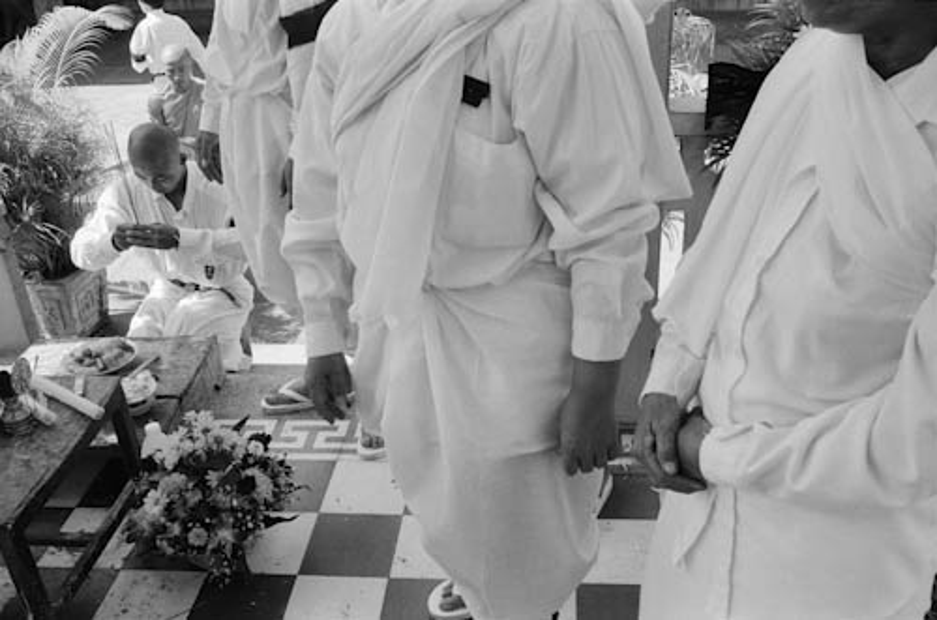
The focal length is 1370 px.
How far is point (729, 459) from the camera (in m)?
1.946
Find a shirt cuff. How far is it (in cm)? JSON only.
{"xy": [600, 339], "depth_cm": 219.4}
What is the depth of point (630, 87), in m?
2.117
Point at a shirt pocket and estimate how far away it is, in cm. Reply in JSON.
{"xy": [490, 193], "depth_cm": 213.0}
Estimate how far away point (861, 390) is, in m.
1.886
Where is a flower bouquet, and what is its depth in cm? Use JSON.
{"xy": [207, 493], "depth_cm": 283.2}
